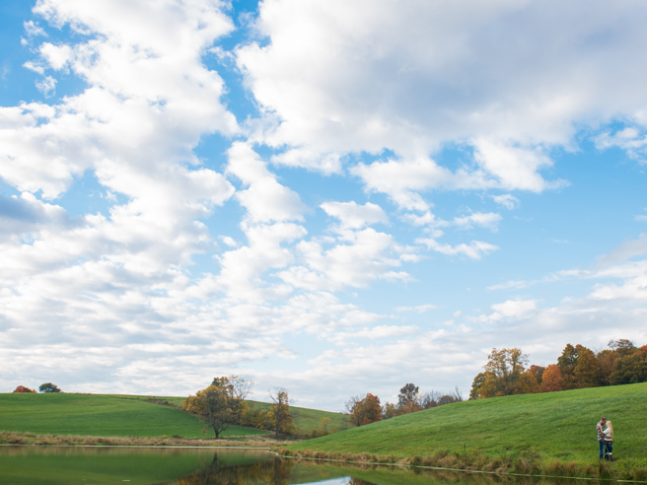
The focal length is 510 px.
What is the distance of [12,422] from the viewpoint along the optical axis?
77.7 meters

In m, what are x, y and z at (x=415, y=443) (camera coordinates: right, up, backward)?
(6.54, -14.18, -34.35)

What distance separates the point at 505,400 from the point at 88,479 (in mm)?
47353

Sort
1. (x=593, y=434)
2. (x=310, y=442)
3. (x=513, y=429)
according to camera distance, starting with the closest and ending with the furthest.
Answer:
1. (x=593, y=434)
2. (x=513, y=429)
3. (x=310, y=442)

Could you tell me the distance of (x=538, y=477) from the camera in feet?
64.8

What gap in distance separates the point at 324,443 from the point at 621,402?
2777 centimetres

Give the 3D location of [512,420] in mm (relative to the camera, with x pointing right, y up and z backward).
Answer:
(13245, -12498, -33668)

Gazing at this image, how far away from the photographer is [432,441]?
33625 millimetres

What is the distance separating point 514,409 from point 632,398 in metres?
10.5

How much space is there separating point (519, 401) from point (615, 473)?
117 ft

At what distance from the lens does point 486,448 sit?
26224mm

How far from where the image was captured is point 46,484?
1705cm

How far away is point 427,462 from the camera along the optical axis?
27254 millimetres

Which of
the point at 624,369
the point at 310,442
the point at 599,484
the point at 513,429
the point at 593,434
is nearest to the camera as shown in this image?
the point at 599,484

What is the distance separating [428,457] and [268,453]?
29.0m

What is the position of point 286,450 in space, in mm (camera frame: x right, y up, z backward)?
(-3425, -20172, -48029)

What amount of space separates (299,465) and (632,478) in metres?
20.8

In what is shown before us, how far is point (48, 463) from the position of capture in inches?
1089

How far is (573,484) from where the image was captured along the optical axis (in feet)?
55.1

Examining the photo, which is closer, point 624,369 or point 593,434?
point 593,434

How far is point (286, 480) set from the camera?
20.9 meters

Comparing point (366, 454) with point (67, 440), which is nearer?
point (366, 454)

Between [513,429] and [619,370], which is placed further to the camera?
[619,370]
